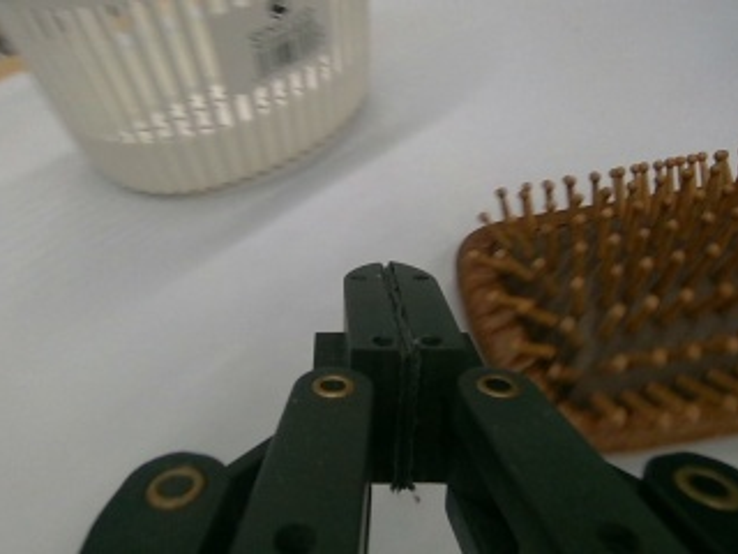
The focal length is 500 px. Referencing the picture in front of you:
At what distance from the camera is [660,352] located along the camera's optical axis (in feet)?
0.43

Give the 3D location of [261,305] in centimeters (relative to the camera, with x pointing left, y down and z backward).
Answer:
(3.8, 1.0, -17.7)

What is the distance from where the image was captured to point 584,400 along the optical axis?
12.5 cm

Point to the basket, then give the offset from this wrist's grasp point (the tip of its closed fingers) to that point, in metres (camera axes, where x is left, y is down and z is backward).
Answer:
[192, 93], offset (0.066, -0.074, -0.064)

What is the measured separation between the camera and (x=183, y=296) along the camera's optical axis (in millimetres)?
181

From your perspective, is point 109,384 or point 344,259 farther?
point 344,259

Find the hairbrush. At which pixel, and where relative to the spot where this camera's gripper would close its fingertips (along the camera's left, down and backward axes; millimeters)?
(653, 312), offset (-75, 2, -26)

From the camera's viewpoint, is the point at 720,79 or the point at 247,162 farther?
the point at 720,79

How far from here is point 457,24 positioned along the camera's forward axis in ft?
1.01

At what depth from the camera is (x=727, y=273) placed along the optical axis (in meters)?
0.15

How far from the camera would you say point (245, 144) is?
203 millimetres

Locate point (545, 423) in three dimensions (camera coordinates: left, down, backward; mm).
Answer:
(-22, 19, -65)

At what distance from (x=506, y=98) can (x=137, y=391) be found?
21.3cm

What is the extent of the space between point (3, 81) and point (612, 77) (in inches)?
14.14

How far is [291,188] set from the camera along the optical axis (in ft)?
0.71

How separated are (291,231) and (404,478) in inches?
5.25

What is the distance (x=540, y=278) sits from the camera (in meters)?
0.15

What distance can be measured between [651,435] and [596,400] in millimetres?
16

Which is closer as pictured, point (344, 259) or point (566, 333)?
point (566, 333)
